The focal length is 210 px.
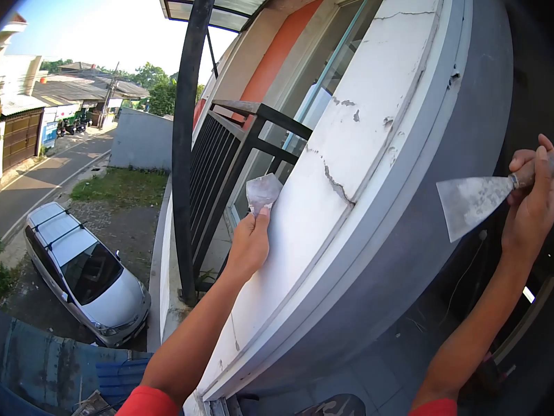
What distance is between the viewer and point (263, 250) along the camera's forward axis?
32.6 centimetres

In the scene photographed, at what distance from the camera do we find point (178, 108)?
0.49 meters

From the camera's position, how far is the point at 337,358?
64.0cm

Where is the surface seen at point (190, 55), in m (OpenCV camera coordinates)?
(-0.222, -0.411, 0.427)

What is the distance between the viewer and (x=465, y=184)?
164 mm

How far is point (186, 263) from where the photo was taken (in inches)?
29.39

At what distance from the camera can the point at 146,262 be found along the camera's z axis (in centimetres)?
568.3

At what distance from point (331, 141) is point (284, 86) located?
1691 mm

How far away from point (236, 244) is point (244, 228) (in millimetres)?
29

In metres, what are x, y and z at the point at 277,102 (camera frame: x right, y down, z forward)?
(0.010, -0.926, 1.715)

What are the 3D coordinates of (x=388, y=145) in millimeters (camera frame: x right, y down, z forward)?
(135, -76, 225)

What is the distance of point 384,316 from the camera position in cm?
53.9

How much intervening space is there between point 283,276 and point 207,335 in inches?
5.89

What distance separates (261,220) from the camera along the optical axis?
363mm

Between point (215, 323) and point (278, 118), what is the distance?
23.65 inches

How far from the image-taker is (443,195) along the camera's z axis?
187 millimetres

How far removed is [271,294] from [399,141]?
294 mm
